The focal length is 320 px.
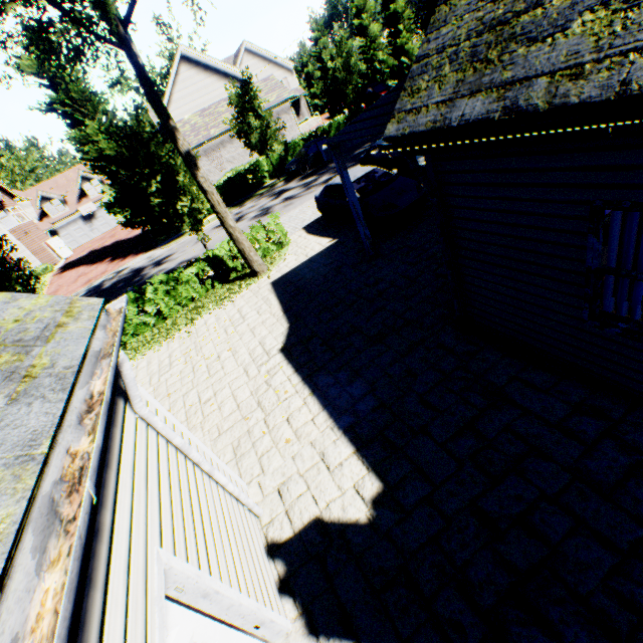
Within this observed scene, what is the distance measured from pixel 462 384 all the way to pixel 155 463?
4329 millimetres

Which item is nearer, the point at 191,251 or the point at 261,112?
the point at 191,251

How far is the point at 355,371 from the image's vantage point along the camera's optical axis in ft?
20.5

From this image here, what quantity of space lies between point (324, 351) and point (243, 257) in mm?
6259

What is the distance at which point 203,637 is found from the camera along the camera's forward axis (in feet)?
8.66

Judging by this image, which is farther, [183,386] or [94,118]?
[94,118]

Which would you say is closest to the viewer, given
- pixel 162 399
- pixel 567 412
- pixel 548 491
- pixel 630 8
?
pixel 630 8

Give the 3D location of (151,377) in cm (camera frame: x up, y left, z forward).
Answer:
(-163, 499, 941)

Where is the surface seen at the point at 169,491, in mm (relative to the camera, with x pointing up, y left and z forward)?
(-1624, 1452, 3066)

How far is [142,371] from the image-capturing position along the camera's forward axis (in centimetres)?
995

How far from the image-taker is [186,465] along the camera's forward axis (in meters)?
3.74

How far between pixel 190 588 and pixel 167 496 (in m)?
0.75

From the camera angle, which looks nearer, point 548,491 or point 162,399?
point 548,491

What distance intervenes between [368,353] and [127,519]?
485 centimetres

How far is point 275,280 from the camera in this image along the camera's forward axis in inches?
441

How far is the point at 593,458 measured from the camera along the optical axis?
3.66 m

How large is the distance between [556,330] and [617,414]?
1.18m

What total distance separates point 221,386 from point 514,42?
24.7 ft

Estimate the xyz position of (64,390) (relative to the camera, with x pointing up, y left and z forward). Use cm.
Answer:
(-47, 176, 221)

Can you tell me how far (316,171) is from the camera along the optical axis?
23734 millimetres

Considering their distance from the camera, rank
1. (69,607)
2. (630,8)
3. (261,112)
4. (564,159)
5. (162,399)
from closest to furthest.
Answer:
(69,607) < (630,8) < (564,159) < (162,399) < (261,112)

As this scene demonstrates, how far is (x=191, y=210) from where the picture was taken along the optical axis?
13898 millimetres

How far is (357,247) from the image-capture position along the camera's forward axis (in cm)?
1062
